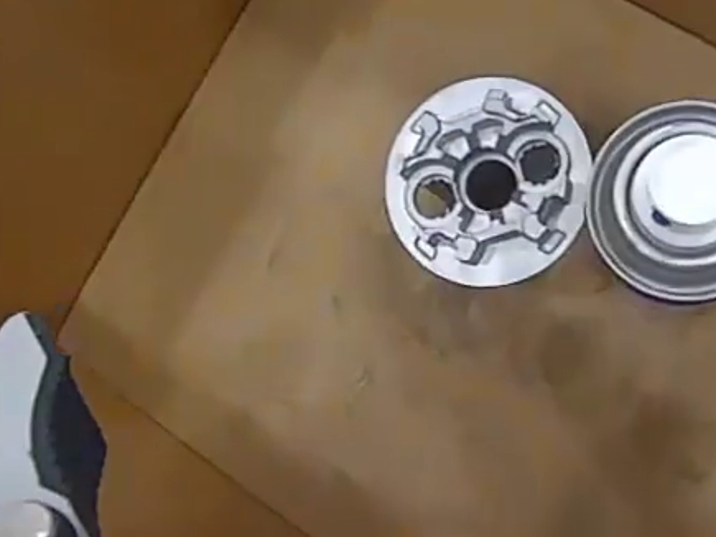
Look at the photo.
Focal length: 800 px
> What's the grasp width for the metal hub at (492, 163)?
5.5 centimetres
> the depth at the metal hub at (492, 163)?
21.6 centimetres
